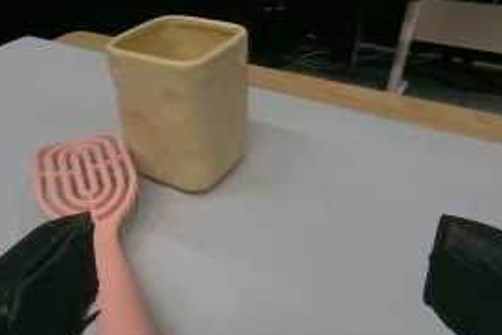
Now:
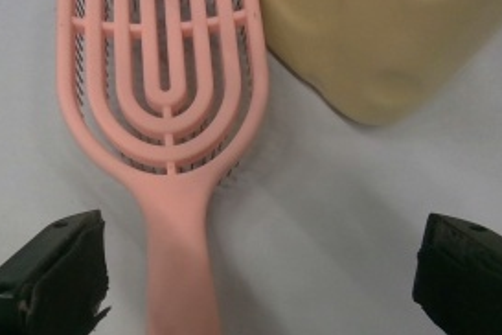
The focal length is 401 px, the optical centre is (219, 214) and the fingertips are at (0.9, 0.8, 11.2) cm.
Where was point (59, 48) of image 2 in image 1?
[35, 184]
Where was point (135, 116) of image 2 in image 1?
[74, 202]
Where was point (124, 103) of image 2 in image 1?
[68, 198]
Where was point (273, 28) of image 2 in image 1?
[138, 162]
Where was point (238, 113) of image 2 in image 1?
[124, 190]
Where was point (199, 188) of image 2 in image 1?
[111, 224]
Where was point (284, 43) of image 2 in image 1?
[145, 166]
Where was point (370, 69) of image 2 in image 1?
[179, 157]
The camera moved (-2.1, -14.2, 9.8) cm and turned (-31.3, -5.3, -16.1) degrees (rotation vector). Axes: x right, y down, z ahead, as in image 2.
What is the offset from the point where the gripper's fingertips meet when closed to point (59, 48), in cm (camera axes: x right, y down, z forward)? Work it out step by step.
In image 1: (35, 184)
Lens distortion: small
Without the rotation = (35, 184) rotated by (31.3, 5.3, 16.1) degrees = (91, -126)
Parallax in y = -126 - 48 = -174 px
Pixels from centre = -126 - 214 = -340 px
Depth = (focal length · move down - pixels from centre · move ahead) / parallax = (401 · (-14.2) - (-340) · 9.8) / (-174) = (-5694.2 - (-3332)) / (-174) = -2362.2 / (-174) = 13.6 cm
Right of the camera = (x - centre x) · depth / focal length = (59 - 219) · 13.6 / 401 = -5.4 cm
Down from the camera = (y - centre y) · depth / focal length = (48 - 214) · 13.6 / 401 = -5.6 cm
From the fingertips = (right, down, depth) - fingertips = (-5.4, -5.6, 13.6) - (0.9, 0.8, 11.2) = (-6.3, -6.4, 2.4) cm
If I closed now, would that point be between the fingertips? no
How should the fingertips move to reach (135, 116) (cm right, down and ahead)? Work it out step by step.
In image 1: (74, 202)
Lens distortion: small
Without the rotation = (74, 202) rotated by (31.3, 5.3, 16.1) degrees = (134, -86)
Parallax in y = -86 - 116 = -202 px
Pixels from centre = -86 - 214 = -300 px
Depth = (focal length · move down - pixels from centre · move ahead) / parallax = (401 · (-14.2) - (-300) · 9.8) / (-202) = (-5694.2 - (-2940)) / (-202) = -2754.2 / (-202) = 13.6 cm
Right of the camera = (x - centre x) · depth / focal length = (135 - 219) · 13.6 / 401 = -2.8 cm
Down from the camera = (y - centre y) · depth / focal length = (116 - 214) · 13.6 / 401 = -3.3 cm
From the fingertips = (right, down, depth) - fingertips = (-2.8, -3.3, 13.6) - (0.9, 0.8, 11.2) = (-3.7, -4.1, 2.4) cm
If I closed now, would that point be between the fingertips? no
